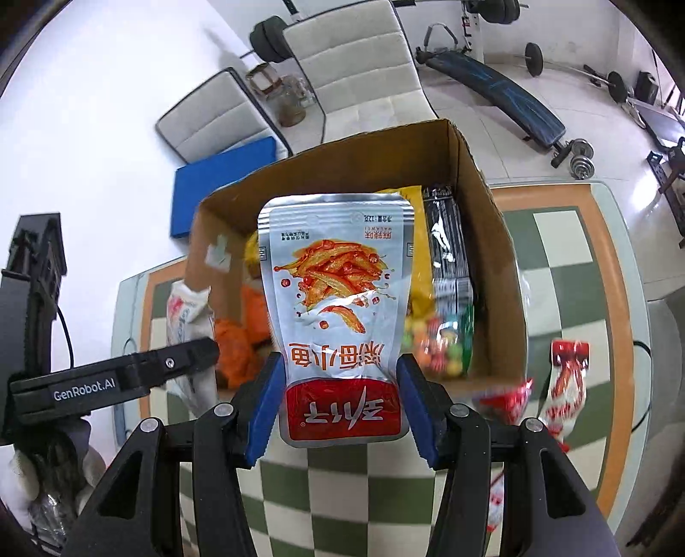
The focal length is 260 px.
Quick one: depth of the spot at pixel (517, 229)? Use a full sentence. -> From the lens, the spot at pixel (517, 229) is about 27.2 centimetres away.
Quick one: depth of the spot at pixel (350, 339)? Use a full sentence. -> From the lens, the spot at pixel (350, 339) is about 11.2 centimetres away.
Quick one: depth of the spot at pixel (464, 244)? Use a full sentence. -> From the lens, the spot at pixel (464, 244) is about 25.3 centimetres away.
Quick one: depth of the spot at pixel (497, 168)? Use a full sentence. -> From the lens, the spot at pixel (497, 168) is about 98.7 centimetres away.
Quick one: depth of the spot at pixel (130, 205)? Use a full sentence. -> From the lens, the spot at pixel (130, 205) is about 63.5 centimetres away.
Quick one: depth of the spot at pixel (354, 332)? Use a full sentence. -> From the lens, the spot at pixel (354, 332) is about 11.1 centimetres away.
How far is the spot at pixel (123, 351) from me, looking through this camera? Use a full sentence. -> Along the camera's viewing axis, the spot at pixel (123, 351) is 50.3 centimetres out.
